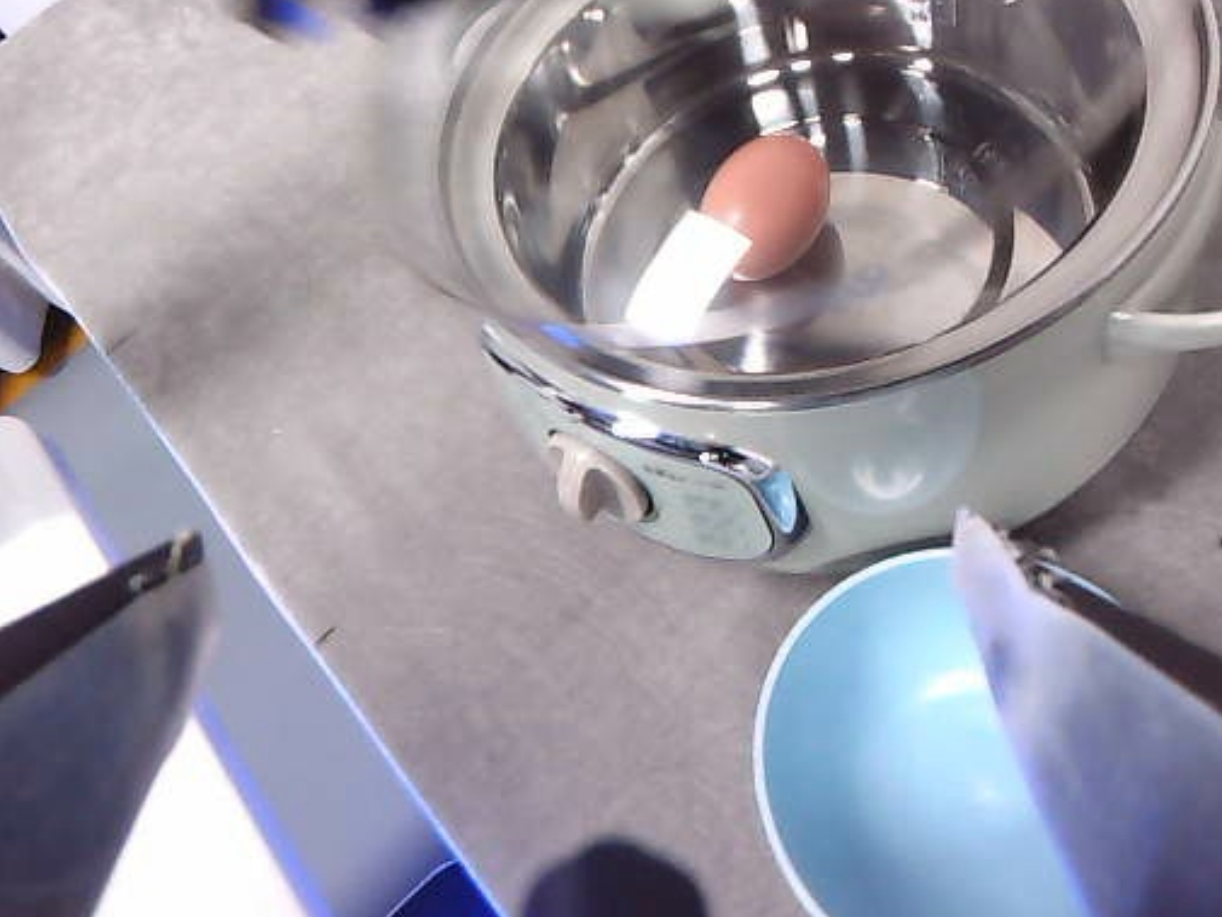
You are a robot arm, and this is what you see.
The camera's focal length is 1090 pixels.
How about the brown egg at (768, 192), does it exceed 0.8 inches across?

yes

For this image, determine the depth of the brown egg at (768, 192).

Estimated at 15.0 inches.

